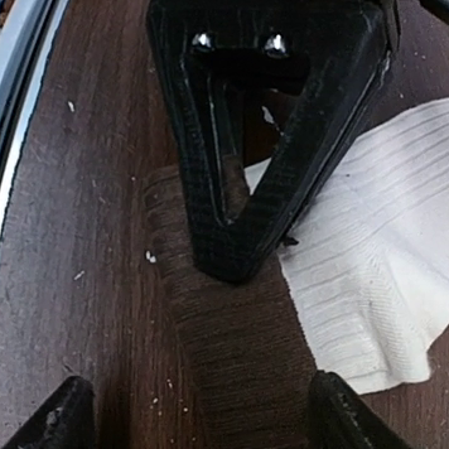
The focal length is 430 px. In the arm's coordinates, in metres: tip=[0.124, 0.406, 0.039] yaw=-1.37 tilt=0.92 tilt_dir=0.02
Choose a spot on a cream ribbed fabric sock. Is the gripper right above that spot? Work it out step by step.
Cream ribbed fabric sock: pixel (426, 202)
Going straight down, the gripper lands at: (179, 395)
Error right in the picture ≈ 0.106 m
Error up in the picture ≈ 0.069 m
Picture right, in the arm's axes = (cos(yaw), sin(yaw)) = (cos(-1.37), sin(-1.37)) = (0.199, -0.980)
Picture up, in the arm's axes = (-sin(yaw), cos(yaw)) = (0.980, 0.199)
Move = error right × picture right + error up × picture up = 0.106 × (0.199, -0.980) + 0.069 × (0.980, 0.199) = (0.089, -0.090) m
New position = tip + move = (0.124, 0.406) + (0.089, -0.090) = (0.213, 0.316) m
Length of the move = √(0.089² + (-0.090)²) = 0.127 m
Lined up (within 0.02 m)? 0.127 ≥ 0.02, so no
